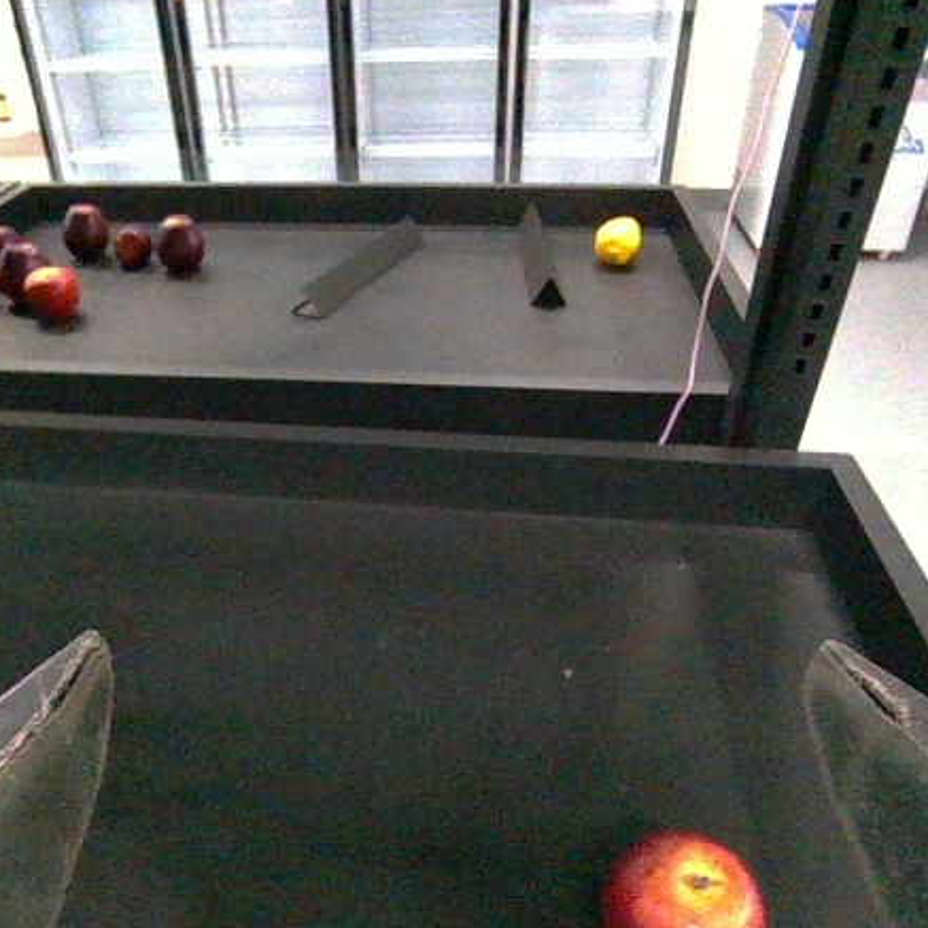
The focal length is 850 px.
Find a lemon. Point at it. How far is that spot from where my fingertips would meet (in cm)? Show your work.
Where the fingertips would meet: at (455, 669), depth: about 10.0 cm
Lemon: at (621, 238), depth: about 130.6 cm
Ahead = object depth - fingertip depth = 130.6 - 10.0 = 120.6 cm
Right of the fingertips: about 35.1 cm
Down from the fingertips: about -39.5 cm
Total distance = sqrt(ahead^2 + right^2 + down^2) = sqrt(120.6^2 + 35.1^2 + (-39.5)^2) = 131.7 cm
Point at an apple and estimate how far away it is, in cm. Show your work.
Pixel: (684, 907)
Edge pixels: (602, 904), (763, 904)
Span in the image = 763 - 602 = 161 px
Actual span: about 8.0 cm
Distance from the camera = focal length * actual span / span in the image = 850 * 8.0 / 161 = 42.2 cm
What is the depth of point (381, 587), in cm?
72.2
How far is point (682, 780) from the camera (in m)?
0.56
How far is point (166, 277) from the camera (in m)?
1.34
